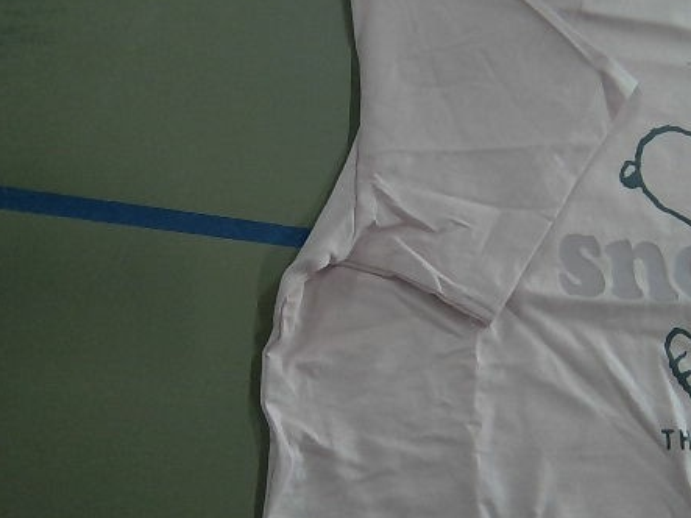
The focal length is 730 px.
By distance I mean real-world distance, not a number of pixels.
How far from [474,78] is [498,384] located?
0.531ft

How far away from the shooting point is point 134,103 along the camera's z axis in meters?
0.345

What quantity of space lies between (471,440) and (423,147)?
0.147 metres

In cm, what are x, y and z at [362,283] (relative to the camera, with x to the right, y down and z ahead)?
(0.8, 1.1, 34.4)

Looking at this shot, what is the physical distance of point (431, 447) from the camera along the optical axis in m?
0.331

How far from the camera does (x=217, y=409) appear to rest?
318 mm

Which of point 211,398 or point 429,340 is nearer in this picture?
point 211,398

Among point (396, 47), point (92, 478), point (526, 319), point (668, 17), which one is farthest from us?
point (668, 17)

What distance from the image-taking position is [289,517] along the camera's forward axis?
312 mm

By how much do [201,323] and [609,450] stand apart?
204mm

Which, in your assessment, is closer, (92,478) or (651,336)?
(92,478)

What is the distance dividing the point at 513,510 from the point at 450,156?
0.574ft

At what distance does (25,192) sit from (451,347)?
203mm

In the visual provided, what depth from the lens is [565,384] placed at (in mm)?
351

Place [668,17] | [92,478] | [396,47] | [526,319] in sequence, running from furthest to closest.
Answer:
[668,17], [396,47], [526,319], [92,478]

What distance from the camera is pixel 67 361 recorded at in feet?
1.024

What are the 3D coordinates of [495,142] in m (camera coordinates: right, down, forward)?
(0.079, -0.061, 0.377)

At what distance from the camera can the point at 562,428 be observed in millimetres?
345

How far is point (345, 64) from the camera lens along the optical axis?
1.220 feet

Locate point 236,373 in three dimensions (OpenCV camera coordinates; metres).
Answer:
(-0.048, 0.051, 0.324)

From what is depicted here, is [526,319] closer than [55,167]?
No

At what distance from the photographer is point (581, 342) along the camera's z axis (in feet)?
1.174

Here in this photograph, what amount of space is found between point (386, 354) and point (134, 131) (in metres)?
0.155
